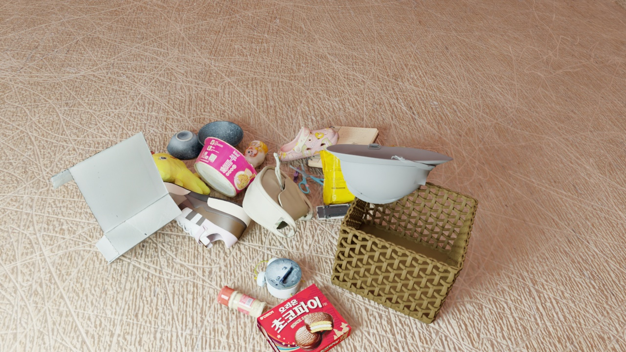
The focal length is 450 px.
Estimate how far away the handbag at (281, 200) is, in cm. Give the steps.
Edge pixels: (262, 169), (310, 218)
Physical size across the view ≈ 17.4 cm
Size in the image = √((310 − 262)² + (218 − 169)²) = 69 px
Depth = focal length × physical size / size in the image = 450 × 17.4 / 69 = 113.5 cm
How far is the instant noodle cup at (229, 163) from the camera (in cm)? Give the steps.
Edge pixels: (204, 140), (254, 178)
Physical size across the view ≈ 16.7 cm
Size in the image = √((254 − 204)² + (178 − 140)²) = 63 px
Depth = focal length × physical size / size in the image = 450 × 16.7 / 63 = 119.3 cm
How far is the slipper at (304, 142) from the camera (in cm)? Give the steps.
Edge pixels: (279, 148), (338, 136)
Physical size across the view ≈ 18.0 cm
Size in the image = √((338 − 279)² + (148 − 136)²) = 60 px
Depth = focal length × physical size / size in the image = 450 × 18.0 / 60 = 135.0 cm
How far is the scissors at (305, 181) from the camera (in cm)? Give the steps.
Edge pixels: (289, 166), (323, 183)
Physical size across the view ≈ 10.9 cm
Size in the image = √((323 − 289)² + (183 − 166)²) = 38 px
Depth = focal length × physical size / size in the image = 450 × 10.9 / 38 = 129.1 cm
